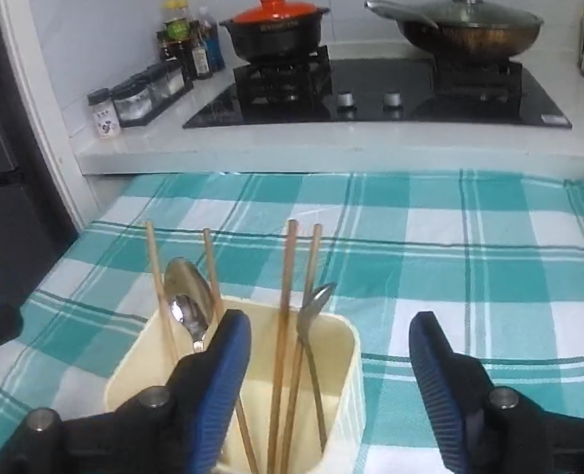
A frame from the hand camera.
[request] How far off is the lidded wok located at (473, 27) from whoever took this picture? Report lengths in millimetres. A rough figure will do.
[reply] 588 millimetres
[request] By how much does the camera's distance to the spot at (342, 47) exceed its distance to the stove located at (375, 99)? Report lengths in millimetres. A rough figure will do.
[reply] 304 millimetres
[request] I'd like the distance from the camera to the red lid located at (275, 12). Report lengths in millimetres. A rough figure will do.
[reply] 755 millimetres
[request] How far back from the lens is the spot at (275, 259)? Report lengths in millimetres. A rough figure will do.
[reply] 523 millimetres
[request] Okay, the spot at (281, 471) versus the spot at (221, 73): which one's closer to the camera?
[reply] the spot at (281, 471)
